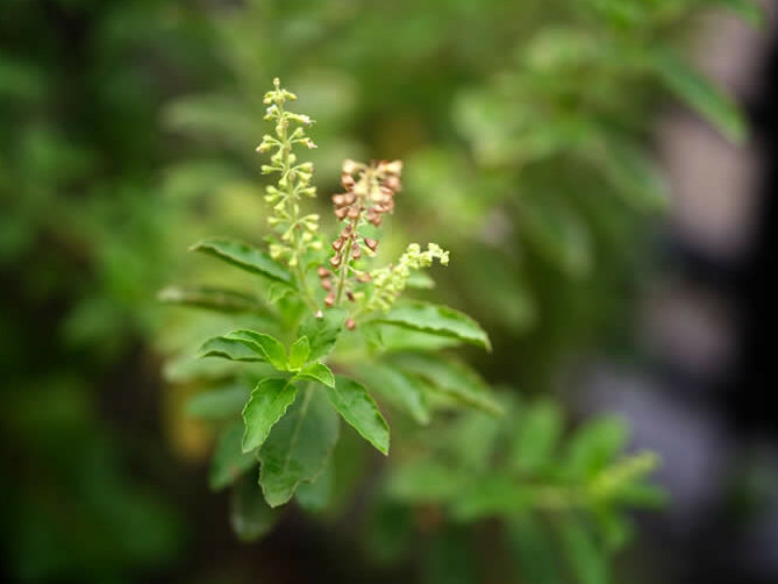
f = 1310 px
Is the breadth of the green leaf at (298, 448) smaller than 30 millimeters? Yes.
What is the maximum extent of the green leaf at (298, 448)? [millimeters] 37
Edge to edge, how wide is the flower cluster at (288, 180)? [millimeters] 15
